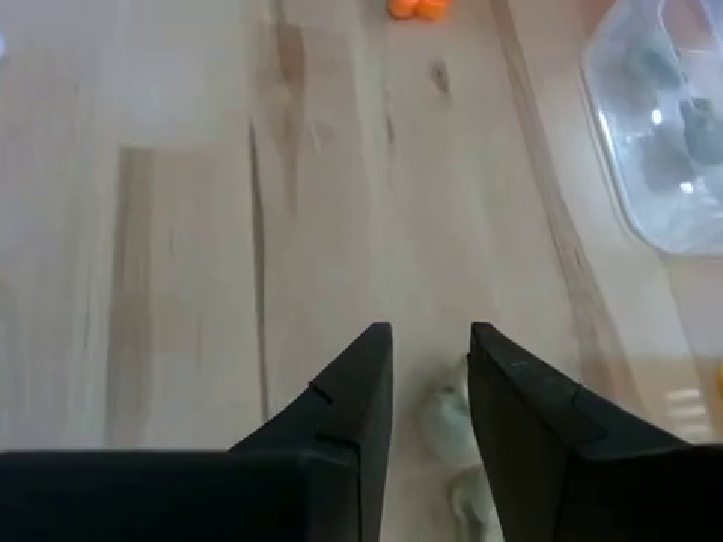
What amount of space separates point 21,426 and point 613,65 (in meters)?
0.27

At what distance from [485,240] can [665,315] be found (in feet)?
0.28

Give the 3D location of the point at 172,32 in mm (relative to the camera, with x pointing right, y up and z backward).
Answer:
(-74, 94, -195)

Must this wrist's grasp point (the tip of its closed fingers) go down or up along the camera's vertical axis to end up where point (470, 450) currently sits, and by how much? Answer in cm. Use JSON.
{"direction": "down", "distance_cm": 3.7}

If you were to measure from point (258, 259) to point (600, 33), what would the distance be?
0.20 metres

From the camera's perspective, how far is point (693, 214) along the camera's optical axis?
0.734 feet

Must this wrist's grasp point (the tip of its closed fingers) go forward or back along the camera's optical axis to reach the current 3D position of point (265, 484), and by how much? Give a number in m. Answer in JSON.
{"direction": "back", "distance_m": 0.074}

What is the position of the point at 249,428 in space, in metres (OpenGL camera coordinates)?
(-0.034, -0.048, -0.151)

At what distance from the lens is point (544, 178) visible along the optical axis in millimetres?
212

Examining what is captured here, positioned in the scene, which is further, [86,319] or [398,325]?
[398,325]

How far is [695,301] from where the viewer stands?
0.21 m

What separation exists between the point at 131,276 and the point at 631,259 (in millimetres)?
197

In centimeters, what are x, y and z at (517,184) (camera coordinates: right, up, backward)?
(6.8, 3.7, -20.8)

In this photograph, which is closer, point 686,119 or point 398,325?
point 398,325

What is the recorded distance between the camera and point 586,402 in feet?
0.22

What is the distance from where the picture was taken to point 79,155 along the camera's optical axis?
169 millimetres

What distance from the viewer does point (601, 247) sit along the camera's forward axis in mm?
205

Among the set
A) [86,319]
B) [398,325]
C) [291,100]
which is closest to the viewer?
[86,319]

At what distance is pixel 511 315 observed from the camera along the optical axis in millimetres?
184

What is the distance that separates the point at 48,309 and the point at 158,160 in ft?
0.20

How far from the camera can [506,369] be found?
0.263 ft

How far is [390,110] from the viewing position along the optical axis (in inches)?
8.10

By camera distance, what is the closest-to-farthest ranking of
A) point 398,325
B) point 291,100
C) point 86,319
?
point 86,319
point 398,325
point 291,100

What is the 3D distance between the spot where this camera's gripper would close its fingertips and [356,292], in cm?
6.9

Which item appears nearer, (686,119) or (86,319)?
(86,319)

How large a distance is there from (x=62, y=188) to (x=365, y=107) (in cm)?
11.4

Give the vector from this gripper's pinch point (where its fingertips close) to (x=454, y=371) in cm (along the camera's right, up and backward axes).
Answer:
(1.5, -1.7, -6.3)
